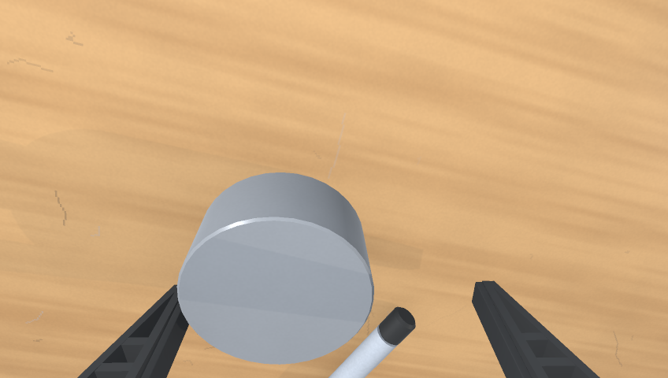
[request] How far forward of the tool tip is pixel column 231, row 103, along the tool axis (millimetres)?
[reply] Around 5 mm.
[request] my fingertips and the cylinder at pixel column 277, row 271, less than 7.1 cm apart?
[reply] Yes.
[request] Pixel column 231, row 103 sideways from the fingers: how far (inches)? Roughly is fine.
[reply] Left by 1 in.
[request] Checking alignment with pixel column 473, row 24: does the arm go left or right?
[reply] Right.
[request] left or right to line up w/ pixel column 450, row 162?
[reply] Right.
